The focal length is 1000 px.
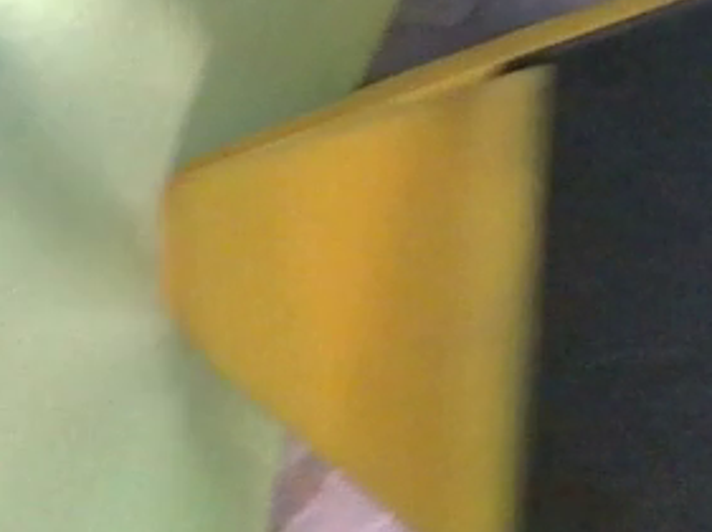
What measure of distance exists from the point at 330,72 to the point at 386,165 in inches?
1.46

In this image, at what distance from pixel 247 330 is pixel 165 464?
21 millimetres

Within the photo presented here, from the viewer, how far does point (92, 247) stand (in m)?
0.09

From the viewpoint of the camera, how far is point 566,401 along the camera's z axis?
0.215ft

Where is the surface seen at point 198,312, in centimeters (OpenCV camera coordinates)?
(-1.4, 0.4, 8.7)

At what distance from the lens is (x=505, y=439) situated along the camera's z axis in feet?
0.22

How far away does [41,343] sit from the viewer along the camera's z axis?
8.4 cm

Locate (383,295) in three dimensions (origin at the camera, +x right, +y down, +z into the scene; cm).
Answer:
(0.2, 0.2, 7.0)

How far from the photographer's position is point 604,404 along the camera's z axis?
6.5 centimetres

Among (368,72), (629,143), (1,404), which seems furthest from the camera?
(368,72)

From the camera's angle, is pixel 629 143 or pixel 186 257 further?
pixel 186 257

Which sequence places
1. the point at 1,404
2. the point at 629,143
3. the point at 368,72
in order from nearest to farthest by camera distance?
the point at 629,143
the point at 1,404
the point at 368,72

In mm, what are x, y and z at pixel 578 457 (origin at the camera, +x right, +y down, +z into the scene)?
(15, 13, 66)

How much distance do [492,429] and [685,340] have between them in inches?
0.55

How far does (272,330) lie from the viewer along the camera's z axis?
7.9 centimetres

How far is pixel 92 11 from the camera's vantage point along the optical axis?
8.4 centimetres

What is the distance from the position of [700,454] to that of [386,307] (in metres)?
0.02

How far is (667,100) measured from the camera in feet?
0.20

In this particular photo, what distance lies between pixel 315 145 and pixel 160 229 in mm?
23

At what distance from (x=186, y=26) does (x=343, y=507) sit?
0.06 metres

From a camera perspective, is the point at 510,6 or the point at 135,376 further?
the point at 510,6

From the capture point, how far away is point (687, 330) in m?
0.06
